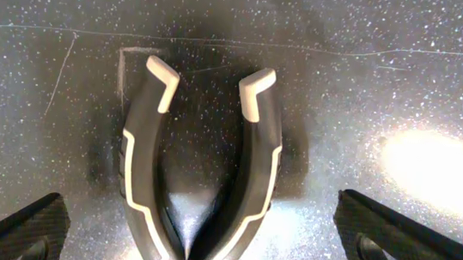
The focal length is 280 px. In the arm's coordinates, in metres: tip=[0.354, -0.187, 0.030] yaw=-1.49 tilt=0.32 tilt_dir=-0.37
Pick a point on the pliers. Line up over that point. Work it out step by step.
Pliers: pixel (144, 154)
Where the gripper would land: (192, 186)
Offset right in the image ≈ -0.017 m
Offset up in the image ≈ 0.019 m
Image right, in the arm's axes = (cos(yaw), sin(yaw)) = (cos(-1.49), sin(-1.49)) = (0.081, -0.997)
Image up, in the arm's axes = (-sin(yaw), cos(yaw)) = (0.997, 0.081)
Move = offset right × image right + offset up × image up = -0.017 × (0.081, -0.997) + 0.019 × (0.997, 0.081) = (0.018, 0.018) m
Target = tip + move = (0.354, -0.187) + (0.018, 0.018) = (0.372, -0.169) m
Length of the move = √(0.018² + 0.018²) = 0.025 m
Lined up before moving (within 0.02 m)? 0.025 ≥ 0.02, so no
